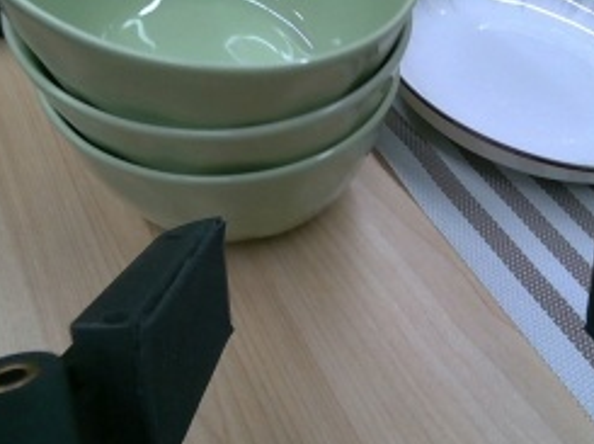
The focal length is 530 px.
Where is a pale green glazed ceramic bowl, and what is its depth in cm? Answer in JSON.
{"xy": [209, 23], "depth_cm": 21.6}
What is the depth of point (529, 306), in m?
0.208
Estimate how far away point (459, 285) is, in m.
0.211
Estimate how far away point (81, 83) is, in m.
0.134
